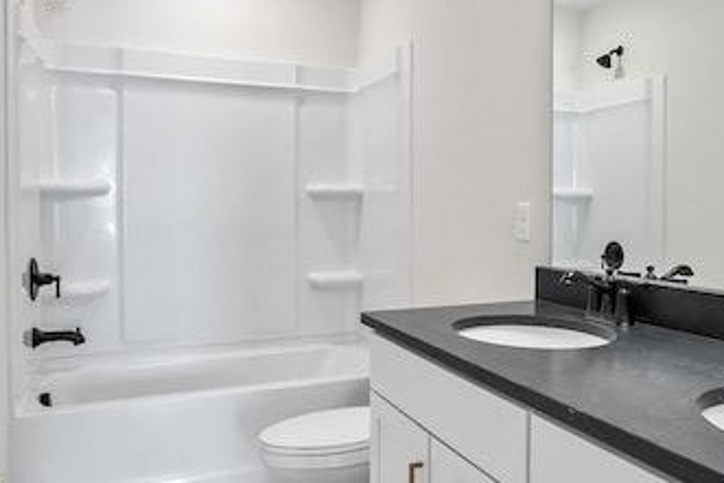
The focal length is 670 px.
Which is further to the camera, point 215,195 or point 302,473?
point 215,195

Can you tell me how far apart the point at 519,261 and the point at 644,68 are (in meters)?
0.76

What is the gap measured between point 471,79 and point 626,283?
3.60 feet

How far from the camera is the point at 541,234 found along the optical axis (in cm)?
204

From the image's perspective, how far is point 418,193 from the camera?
2884 millimetres

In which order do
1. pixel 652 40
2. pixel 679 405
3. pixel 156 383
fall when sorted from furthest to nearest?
pixel 156 383
pixel 652 40
pixel 679 405

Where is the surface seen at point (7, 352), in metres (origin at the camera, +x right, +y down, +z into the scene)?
(-1.18, 0.38, 2.53)

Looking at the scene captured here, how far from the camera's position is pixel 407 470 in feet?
4.93

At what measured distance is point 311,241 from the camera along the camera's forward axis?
12.2 ft

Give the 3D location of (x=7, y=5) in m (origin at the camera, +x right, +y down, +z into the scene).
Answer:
(-1.16, -0.80, 2.48)

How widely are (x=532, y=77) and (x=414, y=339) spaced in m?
1.06

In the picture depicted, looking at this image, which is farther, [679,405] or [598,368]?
[598,368]

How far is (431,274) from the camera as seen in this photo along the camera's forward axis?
2753 mm

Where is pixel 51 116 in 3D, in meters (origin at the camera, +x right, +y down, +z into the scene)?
(-1.35, -0.56, 3.28)

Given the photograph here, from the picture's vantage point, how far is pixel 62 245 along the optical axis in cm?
334

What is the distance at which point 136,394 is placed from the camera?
333 centimetres

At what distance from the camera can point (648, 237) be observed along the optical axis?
1.62 metres

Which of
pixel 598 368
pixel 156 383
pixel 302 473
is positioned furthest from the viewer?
pixel 156 383

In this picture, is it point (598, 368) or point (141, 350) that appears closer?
point (598, 368)

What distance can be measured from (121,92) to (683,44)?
2695 mm

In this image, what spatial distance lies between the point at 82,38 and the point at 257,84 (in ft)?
2.56

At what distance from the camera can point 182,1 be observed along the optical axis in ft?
11.3

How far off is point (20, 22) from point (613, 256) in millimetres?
2223
